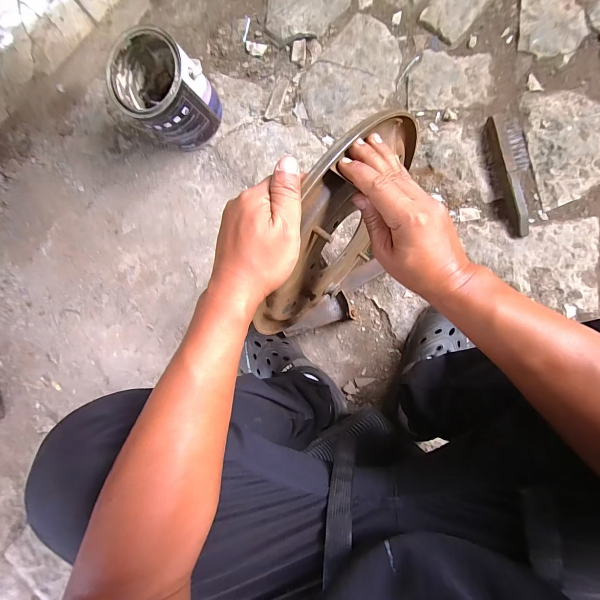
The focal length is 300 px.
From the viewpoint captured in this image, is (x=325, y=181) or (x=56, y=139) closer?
(x=325, y=181)

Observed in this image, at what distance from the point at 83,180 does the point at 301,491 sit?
77.7cm

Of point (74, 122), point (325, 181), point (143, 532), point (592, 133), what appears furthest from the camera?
point (74, 122)

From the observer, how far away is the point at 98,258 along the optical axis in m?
0.694

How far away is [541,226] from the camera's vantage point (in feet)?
1.894

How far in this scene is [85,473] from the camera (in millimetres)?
244

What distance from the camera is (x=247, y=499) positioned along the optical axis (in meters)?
0.288

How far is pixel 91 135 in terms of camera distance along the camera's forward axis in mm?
671

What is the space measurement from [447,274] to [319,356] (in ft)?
1.356

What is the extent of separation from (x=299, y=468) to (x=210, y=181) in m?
0.596

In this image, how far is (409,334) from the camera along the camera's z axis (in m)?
0.600

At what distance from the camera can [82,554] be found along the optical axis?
0.620ft

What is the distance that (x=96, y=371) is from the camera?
0.698m

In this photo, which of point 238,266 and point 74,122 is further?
point 74,122

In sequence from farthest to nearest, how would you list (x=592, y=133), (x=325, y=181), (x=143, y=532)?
(x=592, y=133) > (x=325, y=181) > (x=143, y=532)

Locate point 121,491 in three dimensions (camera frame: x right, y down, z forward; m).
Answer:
(-0.117, 0.125, 0.198)

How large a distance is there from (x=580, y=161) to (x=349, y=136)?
0.578 metres

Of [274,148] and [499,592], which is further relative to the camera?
[274,148]

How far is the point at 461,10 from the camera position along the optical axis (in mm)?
586

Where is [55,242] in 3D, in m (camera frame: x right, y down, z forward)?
(-0.559, -0.132, 0.693)

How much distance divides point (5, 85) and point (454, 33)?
3.234ft

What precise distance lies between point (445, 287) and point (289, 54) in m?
0.675

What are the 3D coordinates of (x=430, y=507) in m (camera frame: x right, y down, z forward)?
(0.130, 0.207, 0.302)
